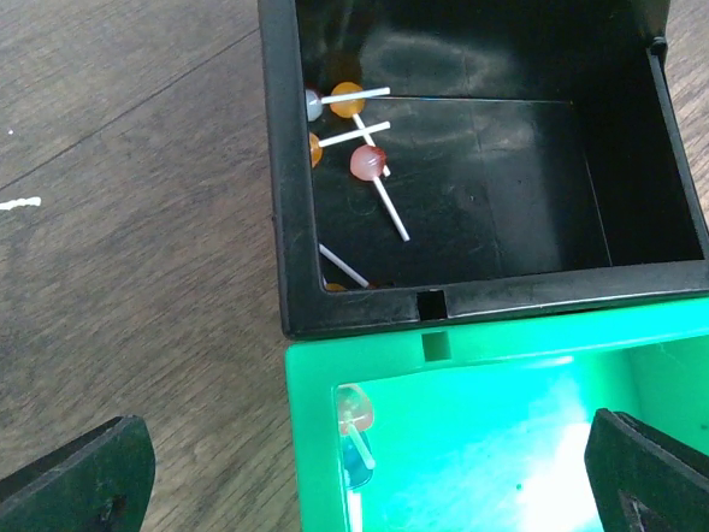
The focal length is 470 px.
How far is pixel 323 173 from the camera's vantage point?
0.20 metres

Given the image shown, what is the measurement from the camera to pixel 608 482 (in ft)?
0.28

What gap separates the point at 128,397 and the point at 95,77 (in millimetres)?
127

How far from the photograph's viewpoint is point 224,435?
17.1 centimetres

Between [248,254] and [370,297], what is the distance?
9.1 centimetres

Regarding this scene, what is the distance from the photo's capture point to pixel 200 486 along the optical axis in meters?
0.17

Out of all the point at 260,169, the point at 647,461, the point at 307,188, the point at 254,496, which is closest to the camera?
the point at 647,461

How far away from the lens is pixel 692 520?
0.06m

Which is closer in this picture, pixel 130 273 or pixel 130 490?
pixel 130 490

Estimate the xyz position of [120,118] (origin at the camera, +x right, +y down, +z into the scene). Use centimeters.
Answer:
(-9.3, -5.9, 19.0)

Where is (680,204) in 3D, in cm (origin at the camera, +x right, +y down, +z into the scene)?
(12.8, -2.4, 18.0)

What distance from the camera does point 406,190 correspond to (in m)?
0.20

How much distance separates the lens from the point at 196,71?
0.659ft

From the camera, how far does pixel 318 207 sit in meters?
0.19

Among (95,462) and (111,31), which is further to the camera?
(111,31)

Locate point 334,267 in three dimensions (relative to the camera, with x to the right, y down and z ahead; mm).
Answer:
(-8, 1, 187)

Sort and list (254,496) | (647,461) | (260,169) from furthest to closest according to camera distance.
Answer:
1. (260,169)
2. (254,496)
3. (647,461)

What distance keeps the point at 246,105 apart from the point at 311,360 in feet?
0.45

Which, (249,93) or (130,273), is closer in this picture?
(130,273)

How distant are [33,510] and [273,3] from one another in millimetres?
120

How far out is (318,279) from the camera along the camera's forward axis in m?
0.11

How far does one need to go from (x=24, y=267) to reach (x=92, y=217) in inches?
1.13

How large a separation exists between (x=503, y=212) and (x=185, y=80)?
148 mm
